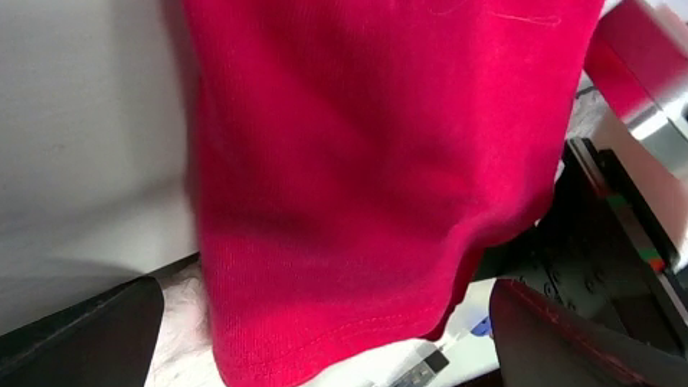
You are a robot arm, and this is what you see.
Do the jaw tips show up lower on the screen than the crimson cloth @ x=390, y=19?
yes

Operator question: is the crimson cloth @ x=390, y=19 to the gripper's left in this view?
no

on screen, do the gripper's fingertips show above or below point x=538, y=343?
above

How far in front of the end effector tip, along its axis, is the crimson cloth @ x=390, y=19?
10 mm

